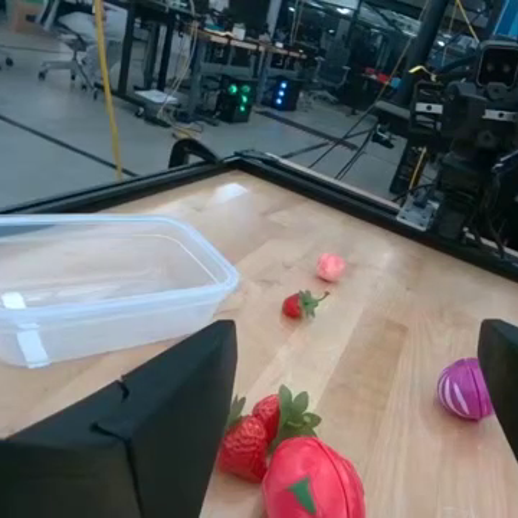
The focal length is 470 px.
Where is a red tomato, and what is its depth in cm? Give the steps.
Pixel: (311, 484)
Endpoints: (265, 477), (359, 477)
Size in pixels = 359 − 265 = 94 px
True size ≈ 4.6 cm
Depth = focal length × true size / size in pixels = 470 × 4.6 / 94 = 23.0 cm
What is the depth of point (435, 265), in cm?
63.9
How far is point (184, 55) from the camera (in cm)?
402.1
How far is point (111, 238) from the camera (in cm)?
38.2
